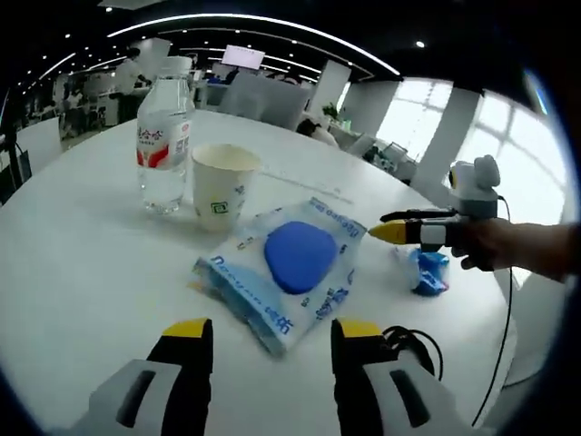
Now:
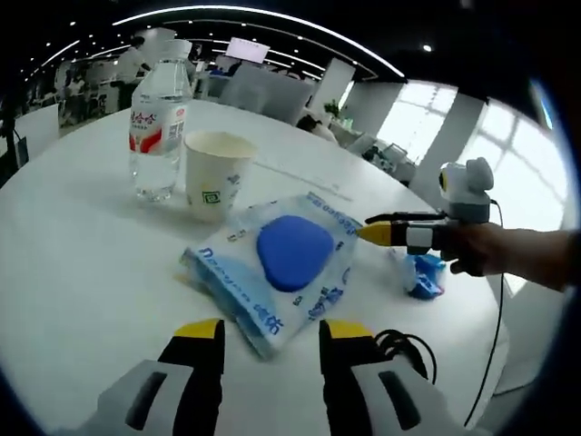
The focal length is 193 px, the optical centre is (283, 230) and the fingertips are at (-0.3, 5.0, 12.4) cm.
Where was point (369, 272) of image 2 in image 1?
[374, 272]
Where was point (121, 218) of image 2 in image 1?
[129, 231]
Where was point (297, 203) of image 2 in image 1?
[301, 209]
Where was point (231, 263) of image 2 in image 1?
[241, 270]
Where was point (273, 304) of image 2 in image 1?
[283, 306]
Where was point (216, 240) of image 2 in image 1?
[226, 248]
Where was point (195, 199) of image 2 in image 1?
[204, 210]
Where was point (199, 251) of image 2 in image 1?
[210, 259]
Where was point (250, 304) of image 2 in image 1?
[261, 307]
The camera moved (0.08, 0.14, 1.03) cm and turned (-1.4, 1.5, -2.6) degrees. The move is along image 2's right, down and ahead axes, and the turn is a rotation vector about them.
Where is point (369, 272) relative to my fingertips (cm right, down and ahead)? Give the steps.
Same point in image 1: (374, 272)
Lens distortion: small
With the camera's turn undone = (374, 272) rotated by (1.4, -1.5, 2.6) degrees = (366, 271)
Disparity in x = 366 - 369 = -3 px, too small to triangulate
Estimated depth ≈ 21.9 cm
Right of the camera ≈ 10.8 cm
Down from the camera ≈ 5.3 cm
From the fingertips = (right, down, depth) - fingertips = (10.8, 5.3, 21.9) - (-0.3, 5.0, 12.4) = (11.1, 0.3, 9.5) cm
Between the fingers? no
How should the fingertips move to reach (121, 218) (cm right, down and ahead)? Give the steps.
Same point in image 1: (129, 231)
Lens distortion: too large to triangulate
Estimated depth ≈ 15.8 cm
Right of the camera ≈ -18.0 cm
Down from the camera ≈ -1.3 cm
From the fingertips = (right, down, depth) - fingertips = (-18.0, -1.3, 15.8) - (-0.3, 5.0, 12.4) = (-17.7, -6.3, 3.4) cm
Between the fingers? no
